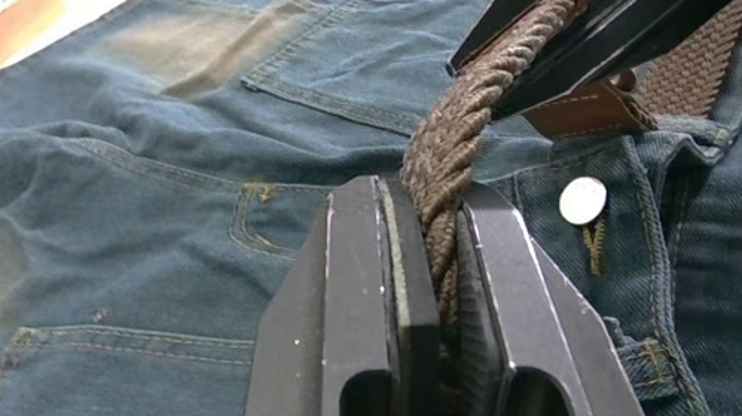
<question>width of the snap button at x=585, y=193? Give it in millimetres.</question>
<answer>Approximately 16 millimeters</answer>
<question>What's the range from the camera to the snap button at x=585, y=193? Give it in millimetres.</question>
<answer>Approximately 209 millimeters</answer>
